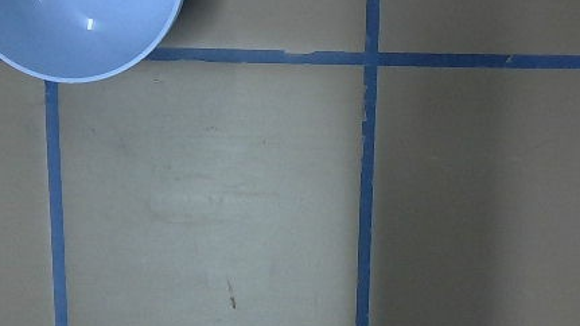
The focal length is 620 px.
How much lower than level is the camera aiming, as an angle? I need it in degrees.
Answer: about 78 degrees
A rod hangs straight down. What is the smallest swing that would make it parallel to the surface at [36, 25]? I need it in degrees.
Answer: about 28 degrees
